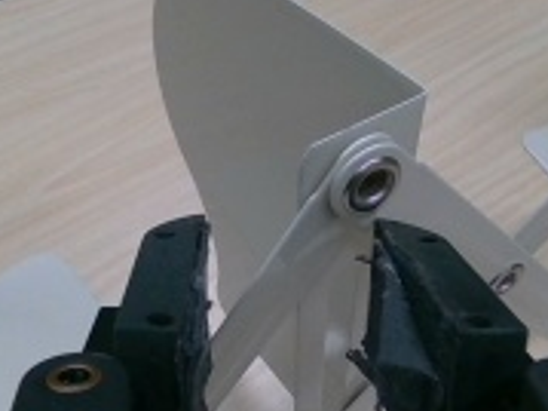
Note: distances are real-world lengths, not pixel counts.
Report the point-to-point distance between the point at 38,397 and the point at 145,188.
Answer:
24 cm
Report the point-to-point distance between the point at 139,173 and the point at 506,357.
Answer:
26 cm
Report the point-to-point distance between the point at 390,53 and the point at 108,167.
Answer:
17 cm
From where this photo was taken, how far away is the point at 38,397?
Answer:
6 cm
What is the distance between the camera and the point at 479,387?
Answer:
7 cm
